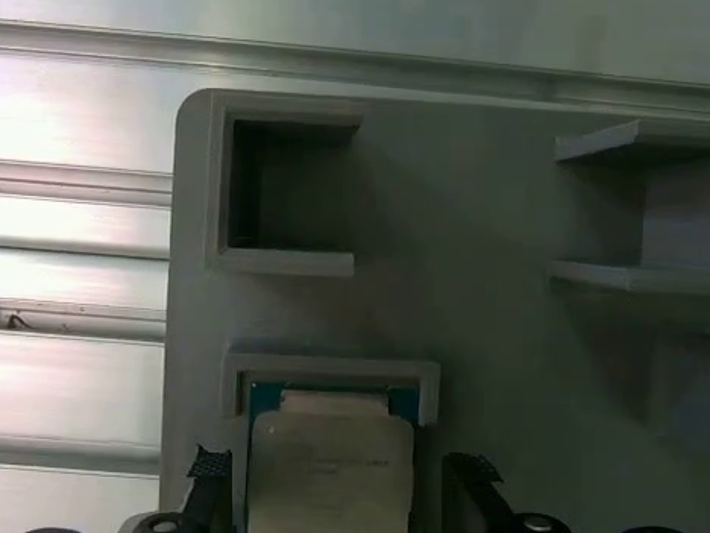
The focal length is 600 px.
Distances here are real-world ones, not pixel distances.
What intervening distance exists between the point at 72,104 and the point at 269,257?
0.084 m

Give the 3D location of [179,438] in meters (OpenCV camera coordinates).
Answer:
(-0.050, 0.049, 0.168)

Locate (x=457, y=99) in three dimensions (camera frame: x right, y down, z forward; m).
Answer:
(0.030, -0.049, 0.179)

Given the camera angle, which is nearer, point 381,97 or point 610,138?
point 610,138

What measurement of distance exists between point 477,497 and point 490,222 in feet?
0.249

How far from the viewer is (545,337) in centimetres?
17.9

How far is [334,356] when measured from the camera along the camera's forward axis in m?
0.171

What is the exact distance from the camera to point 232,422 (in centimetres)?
16.8

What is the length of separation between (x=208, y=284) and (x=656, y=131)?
117mm

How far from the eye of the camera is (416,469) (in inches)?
6.93

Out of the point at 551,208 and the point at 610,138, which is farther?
the point at 551,208

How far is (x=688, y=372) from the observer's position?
0.172 meters

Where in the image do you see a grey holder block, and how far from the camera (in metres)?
[484, 339], 0.177 metres

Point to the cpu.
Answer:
(325, 486)

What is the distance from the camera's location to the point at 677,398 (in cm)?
17.6

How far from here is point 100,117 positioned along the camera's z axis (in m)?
0.165

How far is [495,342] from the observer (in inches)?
6.98

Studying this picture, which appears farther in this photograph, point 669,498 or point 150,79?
point 669,498

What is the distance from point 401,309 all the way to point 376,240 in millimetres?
21
